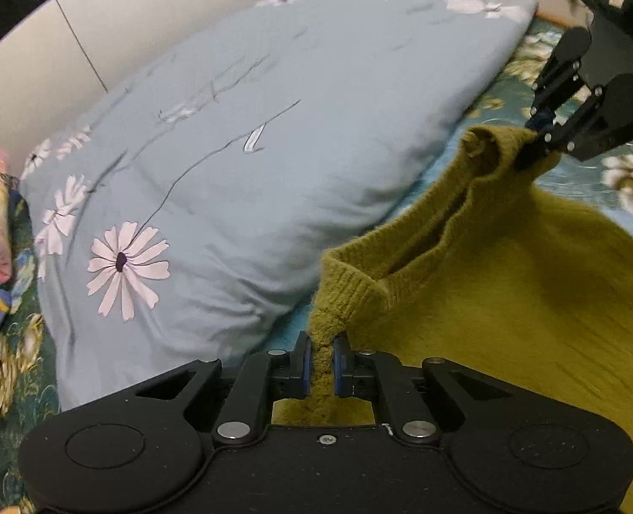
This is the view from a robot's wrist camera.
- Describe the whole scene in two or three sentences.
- A black gripper in the foreground and a second black gripper at the upper right are holding a mustard-yellow knitted garment by its edge. Behind it lies a pale blue-grey pillow printed with pale daisy-like flowers. Dark green-blue floral fabric is spread underneath, and a pale panelled surface is visible at the upper left.
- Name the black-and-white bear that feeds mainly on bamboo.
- Giant panda
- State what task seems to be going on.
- Handling or folding a garment
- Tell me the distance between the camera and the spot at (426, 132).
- I'd say 356 millimetres.
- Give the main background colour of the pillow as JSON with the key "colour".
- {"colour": "light blue-grey"}
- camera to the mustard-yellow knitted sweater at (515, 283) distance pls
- Looks like 258 millimetres.
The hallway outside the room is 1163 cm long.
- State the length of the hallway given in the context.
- 1163 cm
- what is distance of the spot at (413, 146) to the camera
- I'd estimate 347 millimetres.
